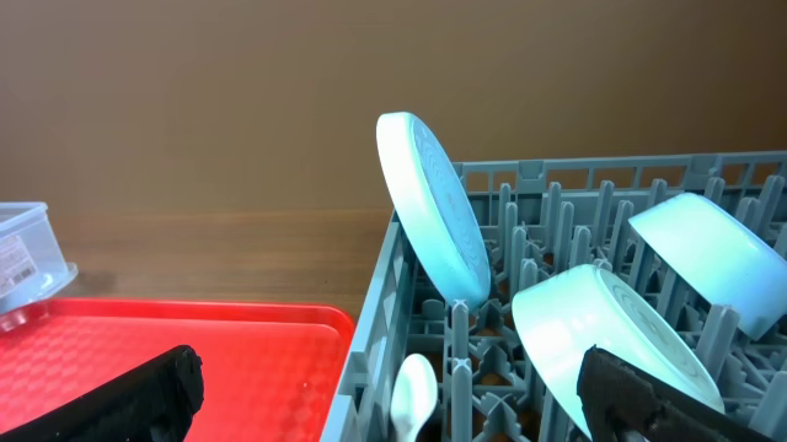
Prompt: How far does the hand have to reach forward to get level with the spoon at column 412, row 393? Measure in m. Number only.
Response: 0.117

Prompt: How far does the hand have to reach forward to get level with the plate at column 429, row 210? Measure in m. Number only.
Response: 0.173

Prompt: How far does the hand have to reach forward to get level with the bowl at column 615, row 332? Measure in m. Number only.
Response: 0.077

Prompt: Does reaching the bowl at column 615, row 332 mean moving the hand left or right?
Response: right

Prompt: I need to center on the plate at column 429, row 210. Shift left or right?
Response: right

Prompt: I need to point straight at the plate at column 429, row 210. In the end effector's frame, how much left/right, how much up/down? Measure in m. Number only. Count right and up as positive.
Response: (0.025, -0.034)

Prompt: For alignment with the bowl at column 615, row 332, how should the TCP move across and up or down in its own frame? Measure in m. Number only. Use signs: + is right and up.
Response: (0.106, -0.055)

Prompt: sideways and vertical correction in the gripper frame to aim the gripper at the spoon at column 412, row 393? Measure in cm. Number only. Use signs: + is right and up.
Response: (1.4, -13.9)

